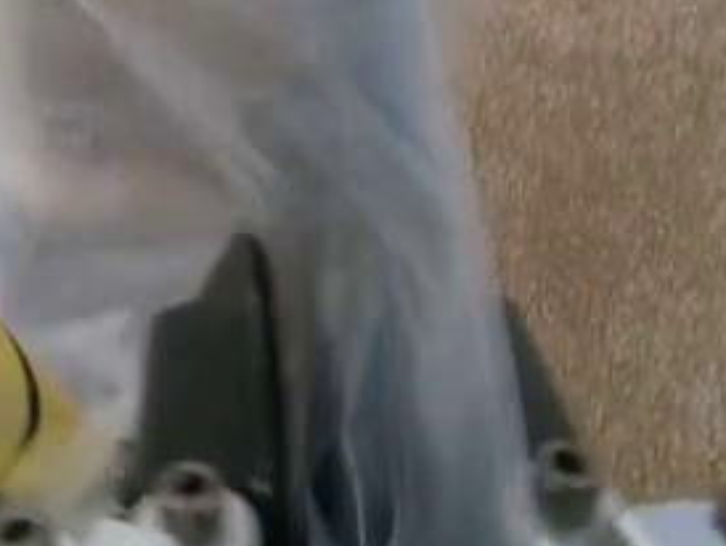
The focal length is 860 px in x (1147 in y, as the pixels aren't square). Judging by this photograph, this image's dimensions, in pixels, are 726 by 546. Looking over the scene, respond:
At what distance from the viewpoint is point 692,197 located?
1.217 feet

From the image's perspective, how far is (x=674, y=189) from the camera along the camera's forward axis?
0.372m

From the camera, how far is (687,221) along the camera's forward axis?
1.209 ft

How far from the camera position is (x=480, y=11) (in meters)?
0.393

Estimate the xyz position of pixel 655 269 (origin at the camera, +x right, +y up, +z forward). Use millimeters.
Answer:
(114, 1, 365)

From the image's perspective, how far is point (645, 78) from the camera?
384 mm

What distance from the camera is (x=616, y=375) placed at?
356 mm

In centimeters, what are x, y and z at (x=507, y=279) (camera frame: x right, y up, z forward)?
(5.7, -0.2, 36.6)

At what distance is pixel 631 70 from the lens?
38.5 centimetres

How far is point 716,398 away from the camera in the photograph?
35.2 cm

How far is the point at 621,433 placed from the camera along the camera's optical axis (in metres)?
0.350
